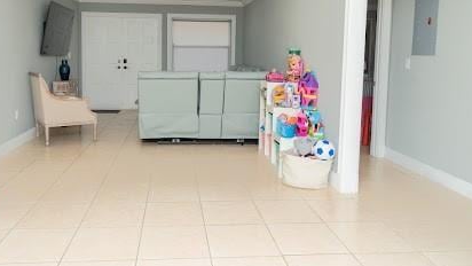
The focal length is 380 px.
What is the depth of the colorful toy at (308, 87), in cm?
387.9
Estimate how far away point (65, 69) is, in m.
6.45
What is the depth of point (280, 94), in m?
4.10
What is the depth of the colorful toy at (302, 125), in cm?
367.8
